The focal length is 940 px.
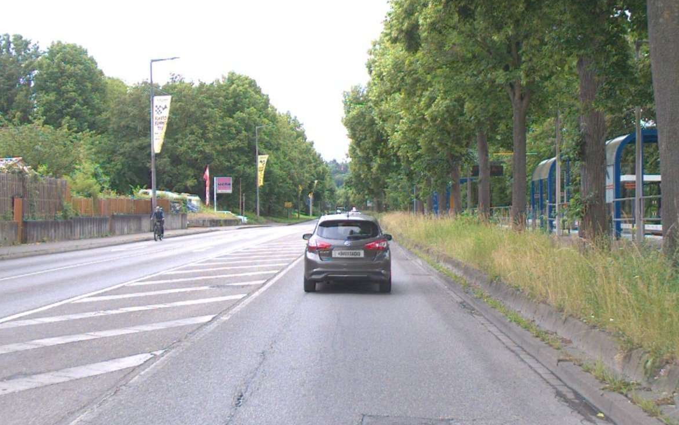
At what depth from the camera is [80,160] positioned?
5578cm

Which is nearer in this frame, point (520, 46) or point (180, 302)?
point (180, 302)

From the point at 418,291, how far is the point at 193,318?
6742 mm

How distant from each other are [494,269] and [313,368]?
29.3 ft

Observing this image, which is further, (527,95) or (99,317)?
(527,95)

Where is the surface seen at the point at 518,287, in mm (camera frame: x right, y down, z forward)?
(2874, 1139, 15018)

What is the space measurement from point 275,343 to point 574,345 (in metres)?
3.46

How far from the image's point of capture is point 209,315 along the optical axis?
13832 millimetres

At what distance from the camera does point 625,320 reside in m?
9.01

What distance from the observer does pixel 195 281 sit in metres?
21.1

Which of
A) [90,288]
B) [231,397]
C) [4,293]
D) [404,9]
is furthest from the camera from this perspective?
[404,9]

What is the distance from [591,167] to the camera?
1894cm

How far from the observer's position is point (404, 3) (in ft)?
68.9

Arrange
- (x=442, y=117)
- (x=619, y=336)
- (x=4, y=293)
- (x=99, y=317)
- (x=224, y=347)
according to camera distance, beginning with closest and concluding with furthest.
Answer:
1. (x=619, y=336)
2. (x=224, y=347)
3. (x=99, y=317)
4. (x=4, y=293)
5. (x=442, y=117)

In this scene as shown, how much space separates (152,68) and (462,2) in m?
46.6

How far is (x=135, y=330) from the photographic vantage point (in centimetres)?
1190

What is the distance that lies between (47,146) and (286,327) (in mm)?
45121

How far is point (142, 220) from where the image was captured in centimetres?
6103

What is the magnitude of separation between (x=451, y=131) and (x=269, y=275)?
50.1ft

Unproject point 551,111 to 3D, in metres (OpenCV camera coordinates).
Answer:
(6.17, -2.79, 27.22)

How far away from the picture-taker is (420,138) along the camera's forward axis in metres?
38.6

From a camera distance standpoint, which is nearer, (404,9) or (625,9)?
(625,9)

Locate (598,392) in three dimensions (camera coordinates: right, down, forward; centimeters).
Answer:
(223, 148, 802)
